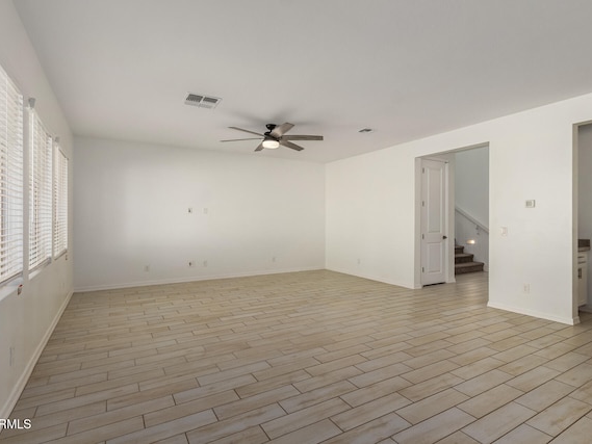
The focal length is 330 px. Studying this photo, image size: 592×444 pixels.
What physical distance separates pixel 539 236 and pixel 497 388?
8.25ft

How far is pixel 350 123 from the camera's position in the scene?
472cm

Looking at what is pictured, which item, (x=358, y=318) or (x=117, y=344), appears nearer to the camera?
(x=117, y=344)

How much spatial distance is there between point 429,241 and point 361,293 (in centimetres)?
172

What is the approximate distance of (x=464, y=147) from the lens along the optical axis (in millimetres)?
4991

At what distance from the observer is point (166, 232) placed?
6262mm

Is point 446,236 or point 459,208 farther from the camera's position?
point 459,208

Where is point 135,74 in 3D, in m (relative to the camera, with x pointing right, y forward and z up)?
(-1.54, 3.15, 1.42)

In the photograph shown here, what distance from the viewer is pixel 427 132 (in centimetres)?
524

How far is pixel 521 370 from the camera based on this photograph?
273 cm

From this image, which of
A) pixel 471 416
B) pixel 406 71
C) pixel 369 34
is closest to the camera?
pixel 471 416

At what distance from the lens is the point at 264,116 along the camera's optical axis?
14.6 feet

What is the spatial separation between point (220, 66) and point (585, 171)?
4.88 m

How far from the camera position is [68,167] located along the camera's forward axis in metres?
4.94

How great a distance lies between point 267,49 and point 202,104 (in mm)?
1539

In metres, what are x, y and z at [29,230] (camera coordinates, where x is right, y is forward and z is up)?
(-2.17, 2.66, -0.07)

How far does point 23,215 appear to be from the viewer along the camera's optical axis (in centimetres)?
245

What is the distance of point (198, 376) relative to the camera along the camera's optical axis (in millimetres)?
2578

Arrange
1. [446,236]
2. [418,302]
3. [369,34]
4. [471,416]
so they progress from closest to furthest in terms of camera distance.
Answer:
[471,416] → [369,34] → [418,302] → [446,236]

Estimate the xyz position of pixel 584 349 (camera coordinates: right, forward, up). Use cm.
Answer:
(270, 316, -120)

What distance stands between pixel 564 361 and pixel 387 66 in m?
3.01

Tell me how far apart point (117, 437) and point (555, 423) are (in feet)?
8.48
